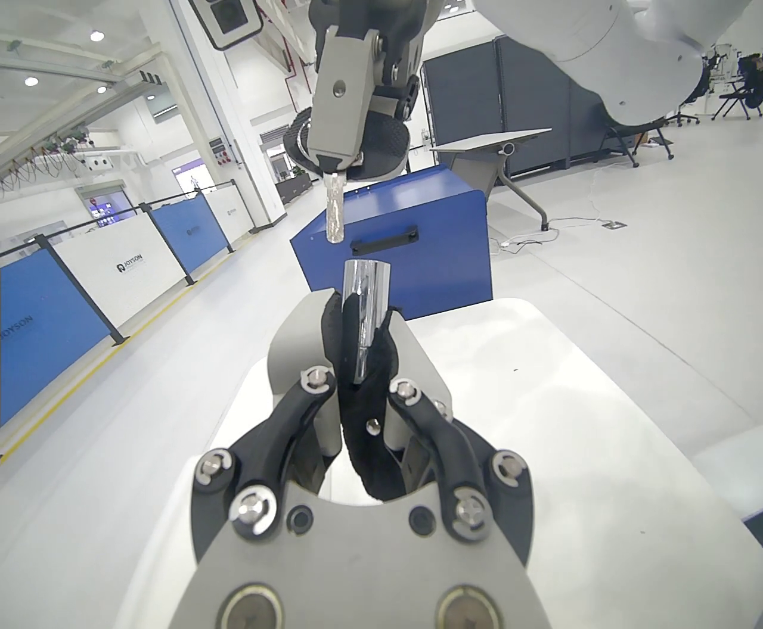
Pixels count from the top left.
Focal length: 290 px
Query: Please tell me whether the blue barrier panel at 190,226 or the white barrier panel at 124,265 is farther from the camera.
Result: blue barrier panel
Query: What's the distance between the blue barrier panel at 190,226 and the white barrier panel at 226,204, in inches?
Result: 51.7
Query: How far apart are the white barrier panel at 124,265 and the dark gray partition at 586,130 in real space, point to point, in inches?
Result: 223.7
